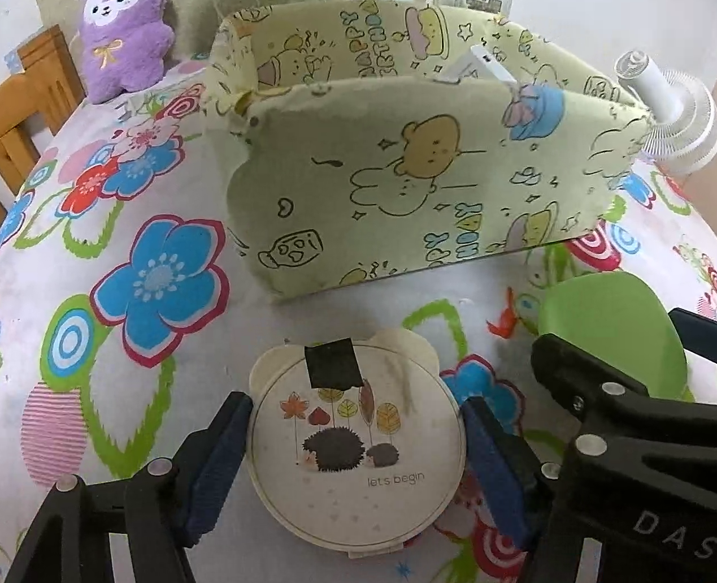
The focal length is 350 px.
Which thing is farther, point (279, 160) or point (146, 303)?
point (146, 303)

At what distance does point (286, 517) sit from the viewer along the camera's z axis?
0.09 m

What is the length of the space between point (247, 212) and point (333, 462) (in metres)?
0.08

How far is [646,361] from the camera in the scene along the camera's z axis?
10.8cm

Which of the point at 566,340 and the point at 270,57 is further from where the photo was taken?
the point at 270,57

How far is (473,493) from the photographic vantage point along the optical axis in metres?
0.11

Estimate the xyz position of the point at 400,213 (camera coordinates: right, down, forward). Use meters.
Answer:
(0.015, -0.028, 0.123)

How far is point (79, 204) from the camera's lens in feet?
0.66

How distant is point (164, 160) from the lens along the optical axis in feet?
0.73

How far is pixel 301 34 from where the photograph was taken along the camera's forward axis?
6.77 inches

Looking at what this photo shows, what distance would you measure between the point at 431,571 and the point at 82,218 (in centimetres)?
29.6

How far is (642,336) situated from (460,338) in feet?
0.29

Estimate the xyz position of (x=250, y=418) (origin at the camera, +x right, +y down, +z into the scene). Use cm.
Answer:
(-3.6, 4.3, 10.8)

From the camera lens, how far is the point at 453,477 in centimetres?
9.8

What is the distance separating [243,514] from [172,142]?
270mm

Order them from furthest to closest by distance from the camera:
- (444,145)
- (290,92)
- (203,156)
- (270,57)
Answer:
(203,156)
(270,57)
(444,145)
(290,92)

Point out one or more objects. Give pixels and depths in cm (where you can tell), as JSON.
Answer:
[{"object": "round cream case", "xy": [356, 454], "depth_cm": 10.2}, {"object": "purple plush toy", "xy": [124, 18]}, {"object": "pale yellow cartoon-print box", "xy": [406, 182], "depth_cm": 10.8}]

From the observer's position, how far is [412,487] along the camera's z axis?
0.10 m
